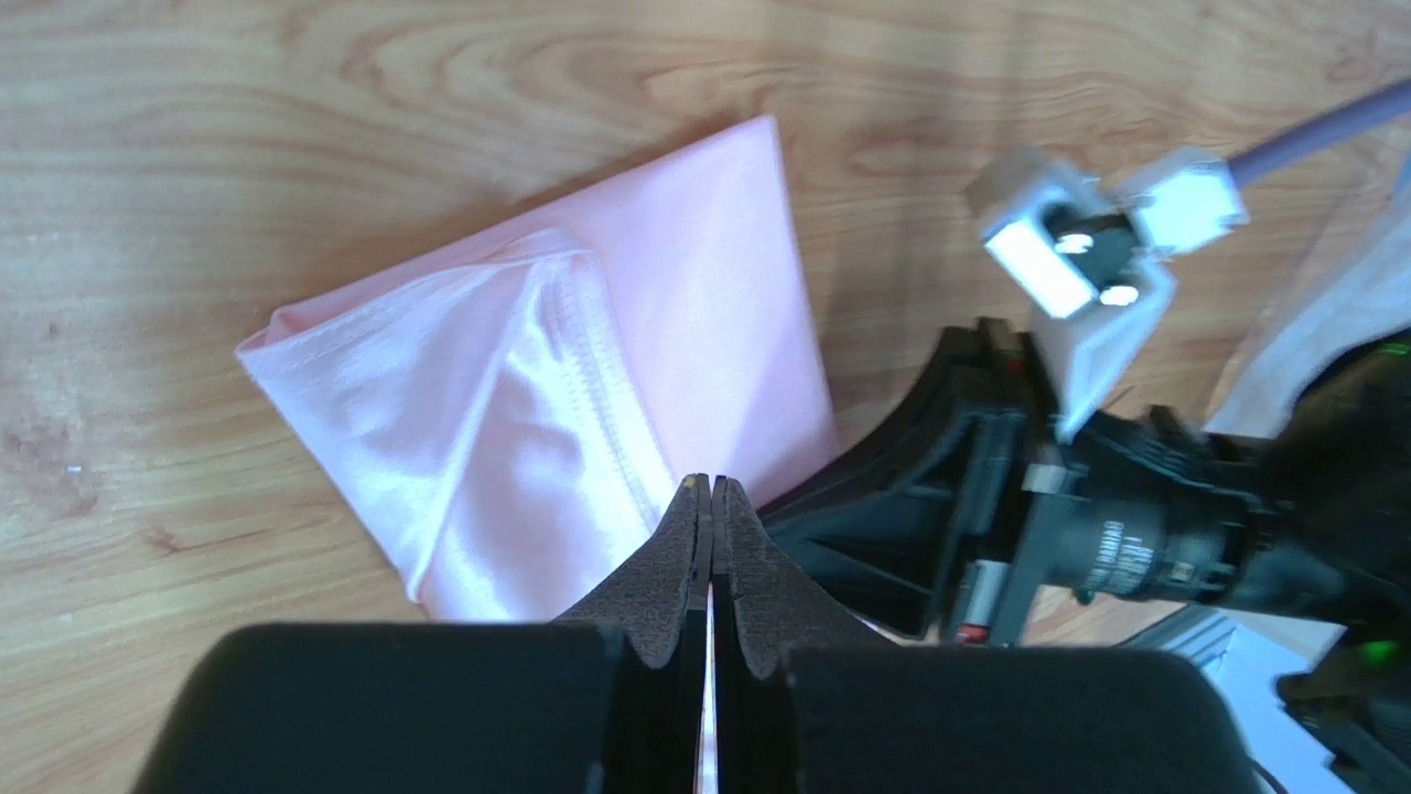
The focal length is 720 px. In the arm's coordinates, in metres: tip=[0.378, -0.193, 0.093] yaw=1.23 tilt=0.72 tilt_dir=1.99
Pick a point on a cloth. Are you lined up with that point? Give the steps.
Cloth: pixel (570, 362)
Spot straight below the gripper: (561, 372)
Error right in the picture: about 0.003 m
Error up in the picture: about 0.003 m
Picture right, in the arm's axes = (cos(yaw), sin(yaw)) = (cos(1.23), sin(1.23)) = (0.334, 0.942)
Picture up, in the arm's axes = (-sin(yaw), cos(yaw)) = (-0.942, 0.334)
Move = error right * picture right + error up * picture up = 0.003 * (0.334, 0.942) + 0.003 * (-0.942, 0.334) = (-0.002, 0.004) m
New position = tip + move = (0.378, -0.193) + (-0.002, 0.004) = (0.376, -0.189) m
Distance to move = sqrt((-0.002)^2 + 0.004^2) = 0.004 m
Lined up (within 0.02 m)? 0.004 < 0.02, so yes
